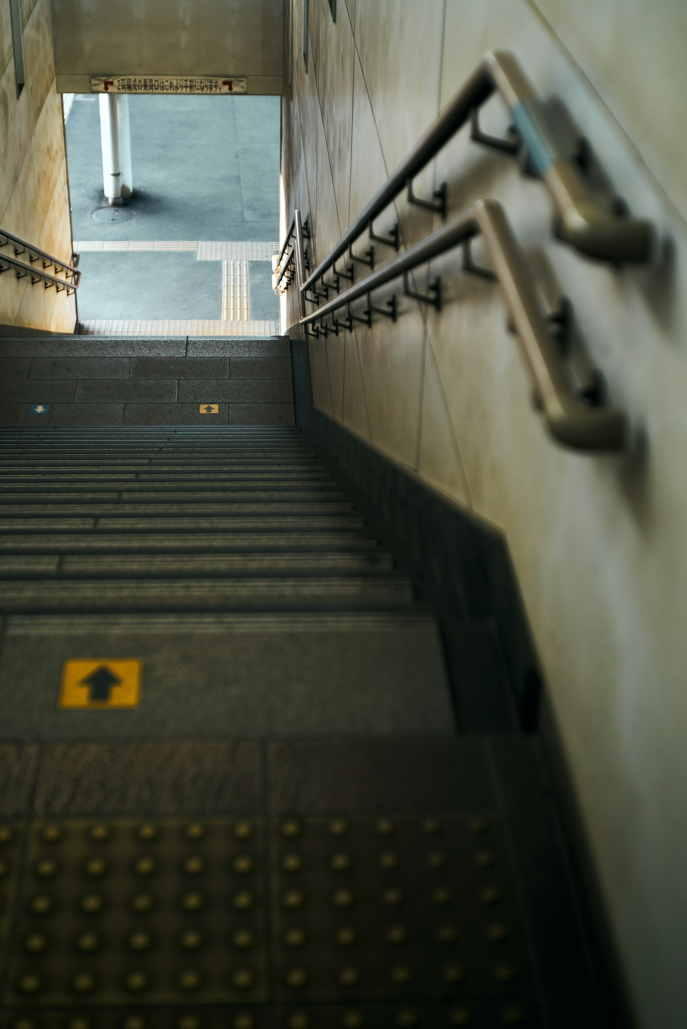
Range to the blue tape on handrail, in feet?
4.1
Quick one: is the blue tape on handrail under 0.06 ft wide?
nope
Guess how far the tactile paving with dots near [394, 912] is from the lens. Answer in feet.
4.2
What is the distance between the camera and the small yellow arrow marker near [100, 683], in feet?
4.9
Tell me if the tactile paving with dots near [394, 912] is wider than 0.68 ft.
yep
